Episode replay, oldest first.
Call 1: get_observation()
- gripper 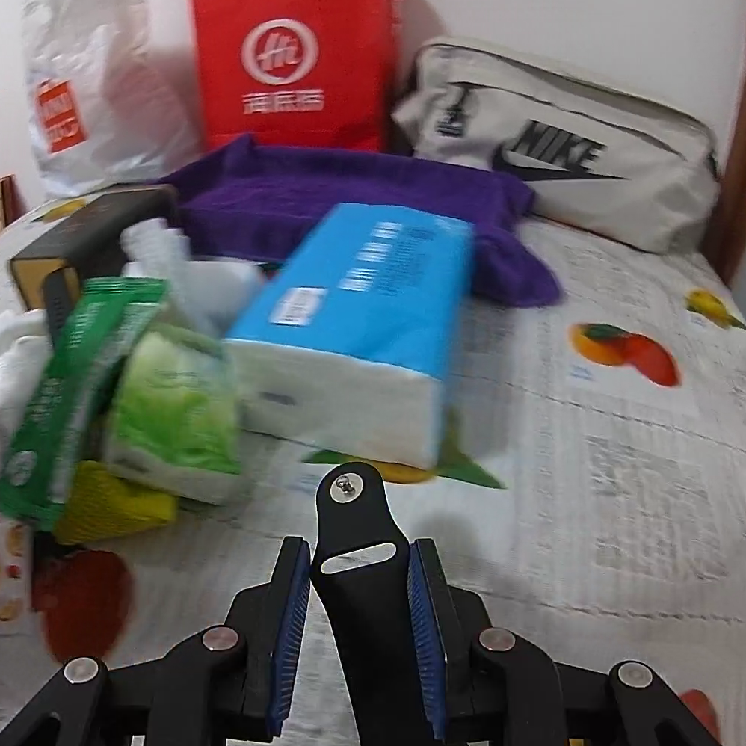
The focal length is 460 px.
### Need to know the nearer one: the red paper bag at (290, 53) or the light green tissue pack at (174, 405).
The light green tissue pack.

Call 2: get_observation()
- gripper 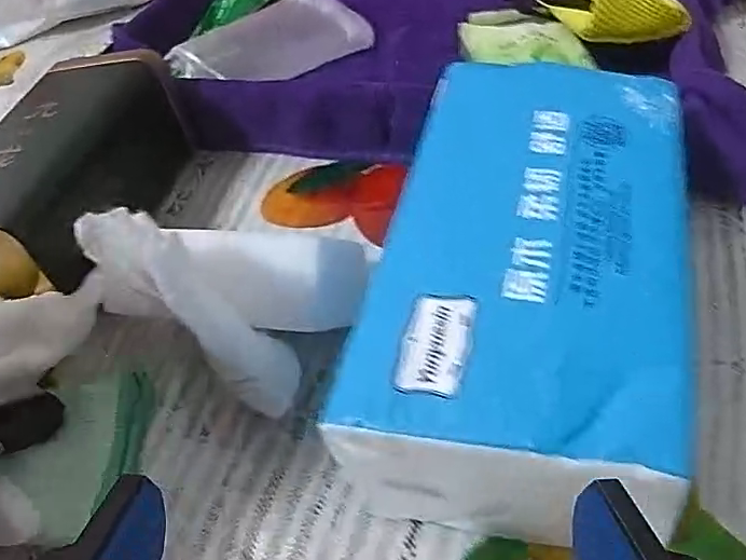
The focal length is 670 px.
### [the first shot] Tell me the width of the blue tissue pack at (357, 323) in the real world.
89 millimeters.

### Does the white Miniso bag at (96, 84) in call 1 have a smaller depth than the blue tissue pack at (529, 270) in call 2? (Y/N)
N.

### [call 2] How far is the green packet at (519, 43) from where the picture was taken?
287 millimeters.

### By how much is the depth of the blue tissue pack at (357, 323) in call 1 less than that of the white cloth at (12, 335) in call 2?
40 millimeters.

